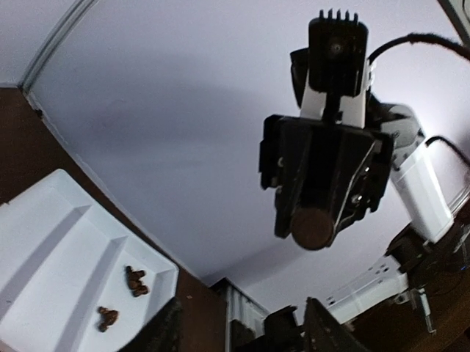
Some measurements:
You're trying to reach the white rectangular two-compartment tray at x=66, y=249. Move left or right? Left
tcp to the white rectangular two-compartment tray along the approach axis, how far 151 mm
